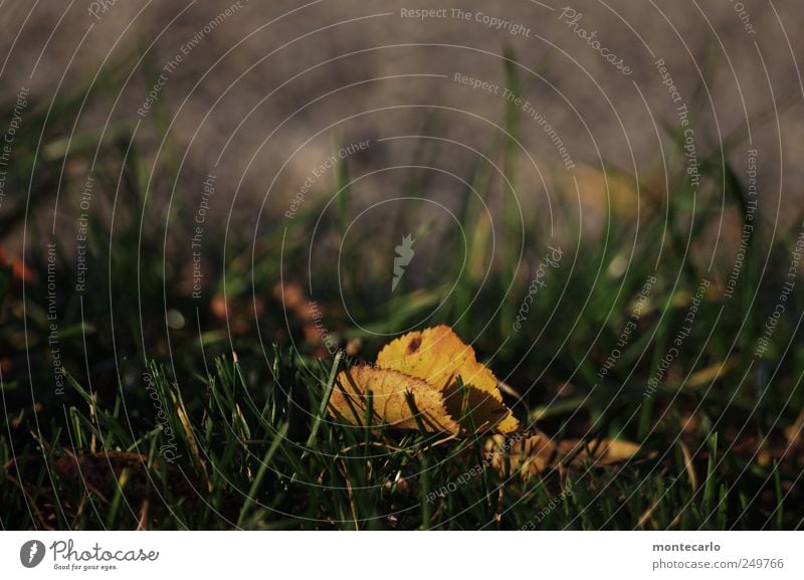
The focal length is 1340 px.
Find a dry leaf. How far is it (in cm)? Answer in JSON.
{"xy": [425, 386], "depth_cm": 38.0}
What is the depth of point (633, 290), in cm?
48.9
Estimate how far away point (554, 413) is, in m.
0.436
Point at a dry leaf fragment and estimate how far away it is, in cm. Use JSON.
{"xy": [556, 453], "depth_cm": 41.0}
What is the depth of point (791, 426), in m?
0.425
